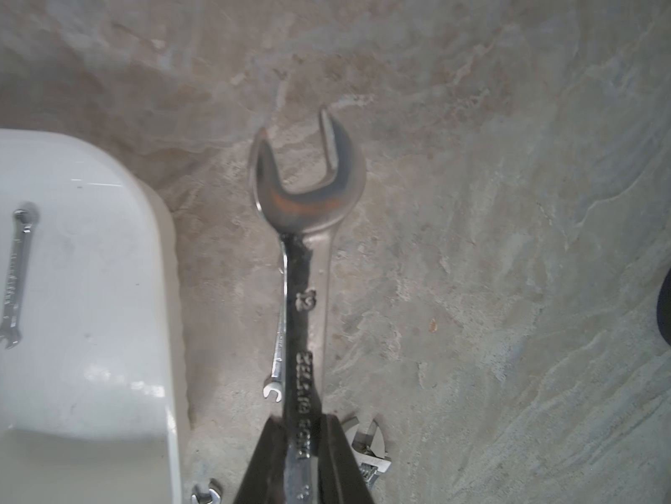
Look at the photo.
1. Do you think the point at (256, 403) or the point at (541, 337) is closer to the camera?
The point at (256, 403).
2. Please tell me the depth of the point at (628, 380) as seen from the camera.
316 millimeters.
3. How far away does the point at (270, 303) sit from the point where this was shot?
223 millimeters.
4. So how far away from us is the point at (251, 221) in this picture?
210 millimeters.
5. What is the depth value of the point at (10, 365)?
181 millimeters.
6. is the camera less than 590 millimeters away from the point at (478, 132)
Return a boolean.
True
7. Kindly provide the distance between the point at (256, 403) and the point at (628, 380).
368 millimeters.
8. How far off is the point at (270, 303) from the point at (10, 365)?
199 millimeters.
